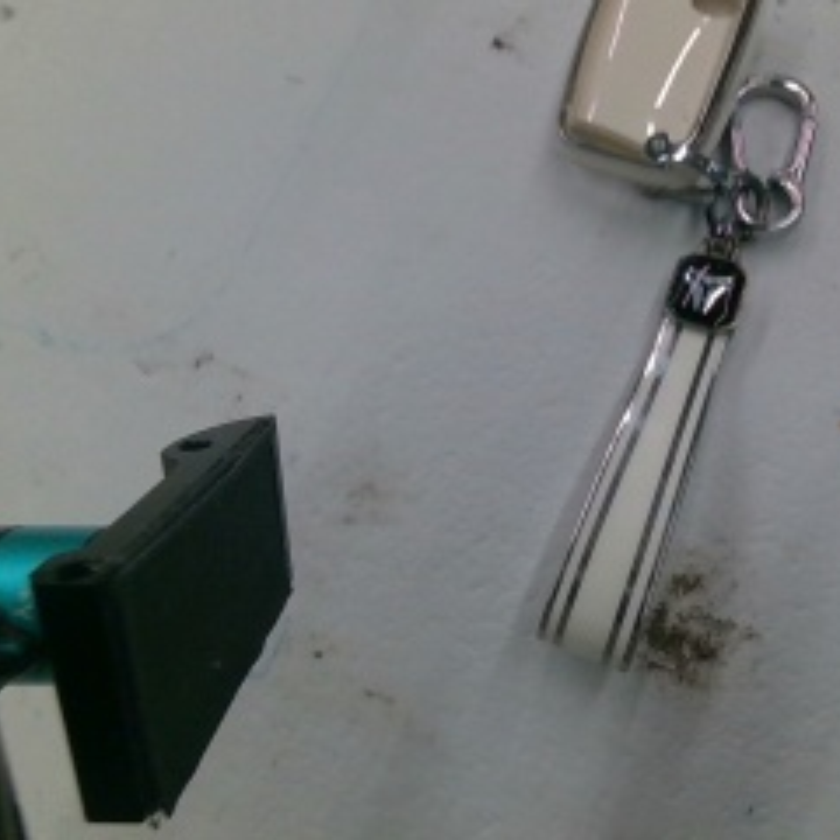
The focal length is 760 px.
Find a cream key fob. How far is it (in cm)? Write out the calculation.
Location: (666, 47)
Edges: (577, 52), (733, 104)
Apparent span = sqrt((733 - 577)^2 + (104 - 52)^2) = 164 px
Real span ≈ 4.0 cm
Distance = focal length * real span / apparent span = 760 * 4.0 / 164 = 18.5 cm
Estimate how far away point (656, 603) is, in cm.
15.5
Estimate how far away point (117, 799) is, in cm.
6.6
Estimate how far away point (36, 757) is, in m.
0.158
